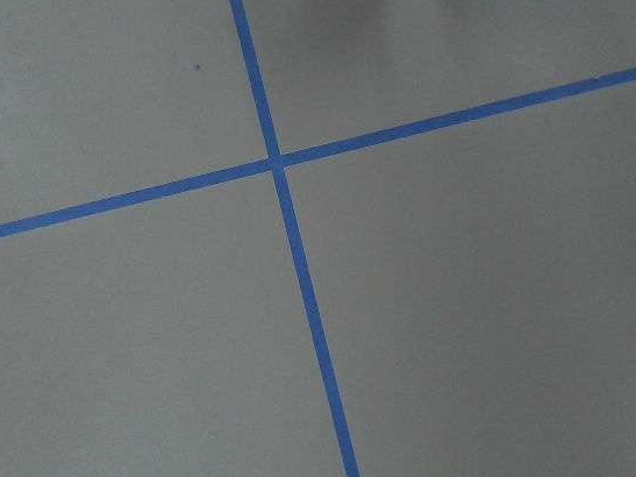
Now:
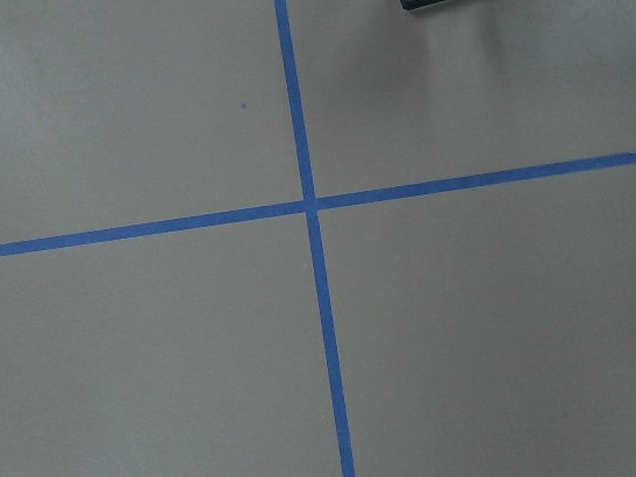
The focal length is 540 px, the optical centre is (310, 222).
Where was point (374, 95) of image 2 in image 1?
[331, 44]
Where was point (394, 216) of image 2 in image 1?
[363, 166]
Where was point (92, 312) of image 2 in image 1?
[63, 294]
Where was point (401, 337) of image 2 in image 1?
[381, 288]
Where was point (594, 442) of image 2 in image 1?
[582, 372]
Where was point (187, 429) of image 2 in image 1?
[173, 402]
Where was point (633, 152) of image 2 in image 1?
[597, 78]
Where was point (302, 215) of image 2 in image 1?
[269, 174]
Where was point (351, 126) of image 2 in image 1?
[310, 77]
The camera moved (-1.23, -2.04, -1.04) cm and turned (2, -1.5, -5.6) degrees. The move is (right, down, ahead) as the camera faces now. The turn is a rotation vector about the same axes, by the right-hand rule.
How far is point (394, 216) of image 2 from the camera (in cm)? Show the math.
Same point in image 1: (363, 166)
Lens distortion: small
With the camera's turn undone = (363, 166) rotated by (-2, 1.5, 5.6) degrees = (381, 191)
Disparity in y = 191 − 216 = -25 px
Pixels from centre = 191 − 222 = -31 px
Depth = (focal length × move down − pixels from centre × move ahead) ÷ disparity = (540 × (-2.04) − (-31) × (-1.04)) ÷ (-25) = (-1101.6 − 32.24) ÷ (-25) = -1133.84 ÷ (-25) = 45.4 cm
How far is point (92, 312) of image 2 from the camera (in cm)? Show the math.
Same point in image 1: (63, 294)
Lens distortion: small
With the camera's turn undone = (63, 294) rotated by (-2, 1.5, 5.6) degrees = (72, 289)
Disparity in y = 289 − 312 = -23 px
Pixels from centre = 289 − 222 = 67 px
Depth = (focal length × move down − pixels from centre × move ahead) ÷ disparity = (540 × (-2.04) − 67 × (-1.04)) ÷ (-23) = (-1101.6 − (-69.68)) ÷ (-23) = -1031.92 ÷ (-23) = 44.9 cm
